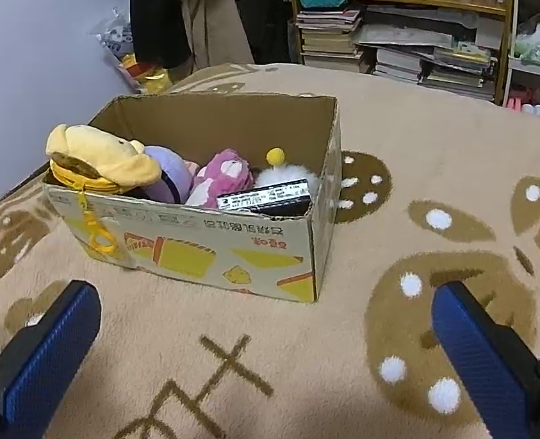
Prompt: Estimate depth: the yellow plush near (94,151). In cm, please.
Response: The distance from the camera to the yellow plush near (94,151) comes out to 30.1 cm.

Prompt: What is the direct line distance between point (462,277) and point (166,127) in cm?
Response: The actual distance between point (462,277) and point (166,127) is close to 33.5 cm.

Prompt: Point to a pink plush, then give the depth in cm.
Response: (222,175), 37.1 cm

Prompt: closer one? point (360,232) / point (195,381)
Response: Between point (360,232) and point (195,381), the one that comes first in depth is point (195,381).

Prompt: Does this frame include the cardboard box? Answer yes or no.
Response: yes

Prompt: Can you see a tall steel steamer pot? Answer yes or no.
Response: no

